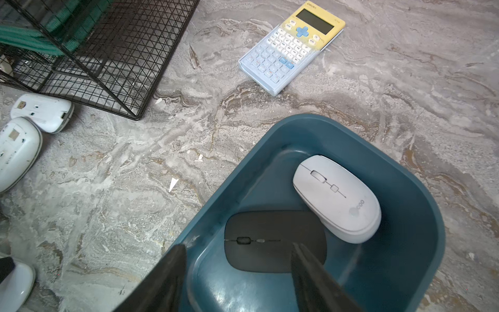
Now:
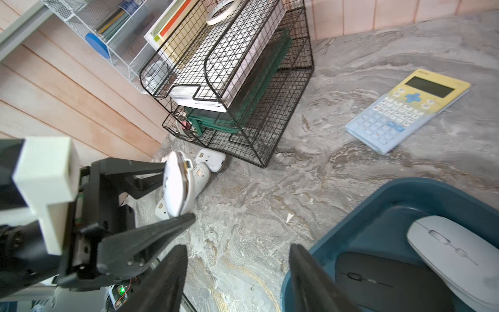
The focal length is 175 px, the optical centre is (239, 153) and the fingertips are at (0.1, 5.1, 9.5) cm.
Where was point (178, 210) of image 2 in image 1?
out of view
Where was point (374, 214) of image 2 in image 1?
[265, 162]
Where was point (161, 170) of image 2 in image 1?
out of view
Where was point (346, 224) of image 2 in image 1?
[234, 178]
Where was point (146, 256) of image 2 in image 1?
out of view
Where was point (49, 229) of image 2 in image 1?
out of view
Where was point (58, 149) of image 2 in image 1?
out of view
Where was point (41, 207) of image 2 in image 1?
out of view
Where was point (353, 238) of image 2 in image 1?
[244, 194]
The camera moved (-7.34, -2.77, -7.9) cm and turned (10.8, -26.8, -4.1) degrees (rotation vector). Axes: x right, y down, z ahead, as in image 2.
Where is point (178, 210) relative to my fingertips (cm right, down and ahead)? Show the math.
In image 1: out of view, so can't triangulate
Depth by eye: about 16.7 cm
Right of the camera: about -5.9 cm
Down from the camera: about 5.0 cm
Offset = (right, down, depth) - fingertips = (-5.9, 5.0, 16.7) - (0.1, 5.1, 9.5) = (-6.0, -0.1, 7.2) cm
Between the fingers? no
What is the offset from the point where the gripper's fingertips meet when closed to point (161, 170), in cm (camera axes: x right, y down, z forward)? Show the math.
In image 1: out of view, so can't triangulate
Depth by eye: about 21.9 cm
Right of the camera: about -9.8 cm
Down from the camera: about 1.9 cm
Offset = (right, down, depth) - fingertips = (-9.8, 1.9, 21.9) - (0.1, 5.1, 9.5) = (-9.9, -3.2, 12.4) cm
Between the fingers? no
